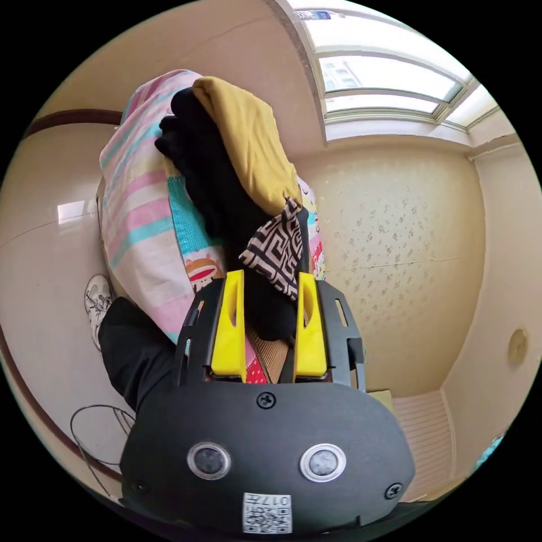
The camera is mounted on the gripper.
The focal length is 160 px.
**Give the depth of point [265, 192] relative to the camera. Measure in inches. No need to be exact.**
8

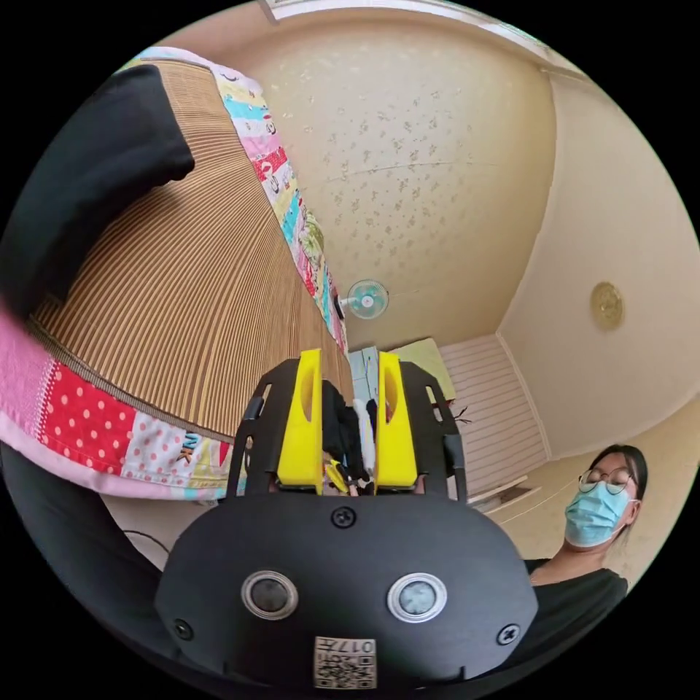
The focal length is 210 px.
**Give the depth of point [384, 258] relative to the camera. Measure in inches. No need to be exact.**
80

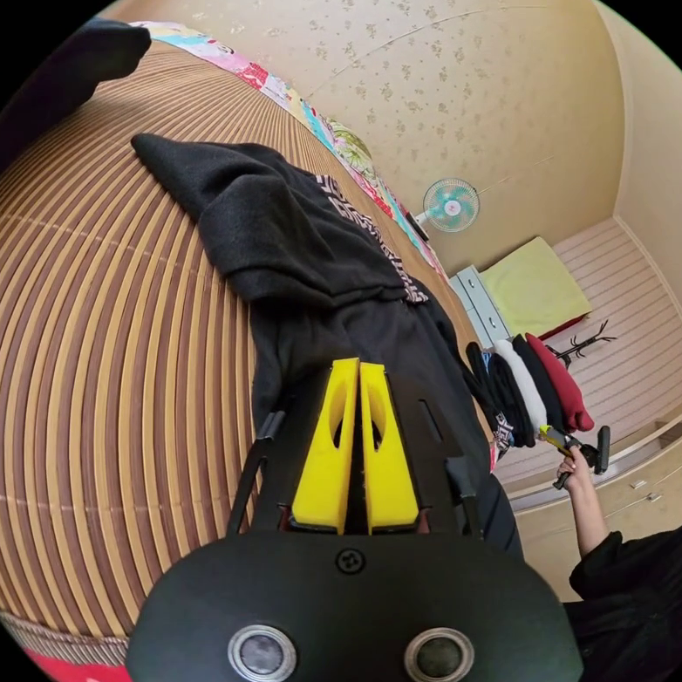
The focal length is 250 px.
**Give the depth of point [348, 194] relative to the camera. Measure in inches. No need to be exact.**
23

